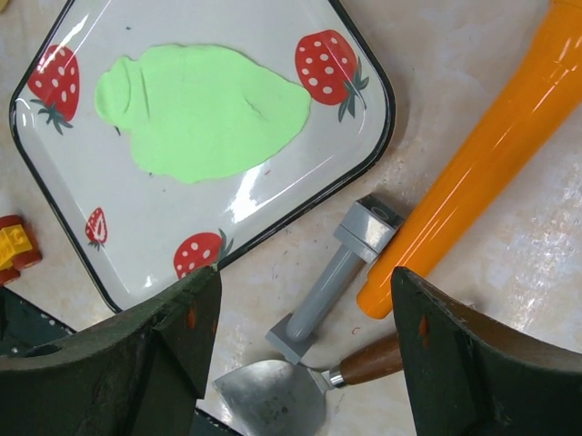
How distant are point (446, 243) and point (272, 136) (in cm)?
14.7

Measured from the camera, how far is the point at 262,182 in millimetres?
310

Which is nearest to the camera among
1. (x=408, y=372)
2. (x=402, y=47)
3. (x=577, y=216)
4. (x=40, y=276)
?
(x=408, y=372)

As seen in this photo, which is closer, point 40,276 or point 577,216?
point 577,216

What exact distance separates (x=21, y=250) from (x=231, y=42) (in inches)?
14.06

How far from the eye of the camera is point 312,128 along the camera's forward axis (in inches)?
11.00

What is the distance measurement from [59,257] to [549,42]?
1.657ft

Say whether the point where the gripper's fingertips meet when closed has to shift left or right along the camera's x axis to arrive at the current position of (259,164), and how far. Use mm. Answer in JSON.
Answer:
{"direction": "left", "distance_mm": 29}

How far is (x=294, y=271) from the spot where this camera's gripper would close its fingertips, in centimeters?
16.9

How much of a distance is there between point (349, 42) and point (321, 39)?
2.1 centimetres

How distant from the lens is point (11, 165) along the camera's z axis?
0.478 metres

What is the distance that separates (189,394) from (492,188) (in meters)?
0.178

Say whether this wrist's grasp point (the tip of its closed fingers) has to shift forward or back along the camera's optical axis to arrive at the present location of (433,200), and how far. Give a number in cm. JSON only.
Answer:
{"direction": "forward", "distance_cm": 7.3}

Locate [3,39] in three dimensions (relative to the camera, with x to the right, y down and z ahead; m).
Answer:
(-0.305, -0.190, 0.433)

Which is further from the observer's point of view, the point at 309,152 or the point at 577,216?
the point at 309,152

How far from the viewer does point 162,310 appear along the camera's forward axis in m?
0.100

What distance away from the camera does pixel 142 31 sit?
1.100 ft

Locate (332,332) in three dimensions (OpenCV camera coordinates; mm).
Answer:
(33, 92, 311)

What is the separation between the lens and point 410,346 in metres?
0.118

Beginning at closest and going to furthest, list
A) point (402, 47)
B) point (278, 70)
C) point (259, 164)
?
1. point (402, 47)
2. point (278, 70)
3. point (259, 164)

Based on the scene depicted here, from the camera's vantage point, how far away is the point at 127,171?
1.248 feet

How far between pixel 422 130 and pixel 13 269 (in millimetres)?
525

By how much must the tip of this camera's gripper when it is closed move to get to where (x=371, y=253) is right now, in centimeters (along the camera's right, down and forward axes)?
(4.6, 0.1, 9.9)

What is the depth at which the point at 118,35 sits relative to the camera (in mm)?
349

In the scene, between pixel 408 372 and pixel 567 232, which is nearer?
pixel 408 372

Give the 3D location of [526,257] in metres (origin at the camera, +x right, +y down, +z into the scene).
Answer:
(0.145, 0.024, 0.232)

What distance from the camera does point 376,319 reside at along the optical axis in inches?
10.43
